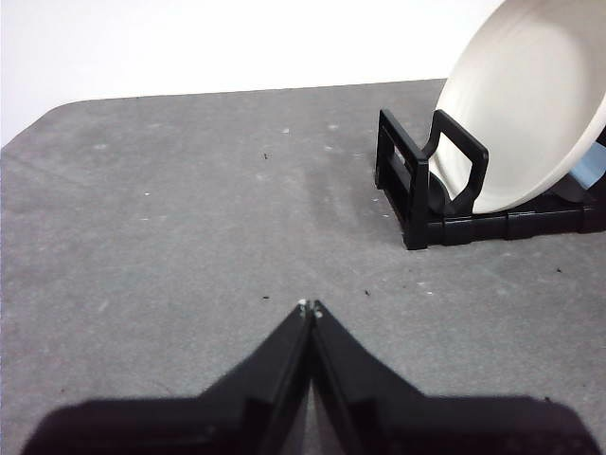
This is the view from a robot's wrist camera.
[INFO] claw alignment to the plate at <525, 87>: 18 centimeters right, 5 centimeters up.
[INFO] forward fingertip travel left to the plate at <525, 87>: 27 centimeters.
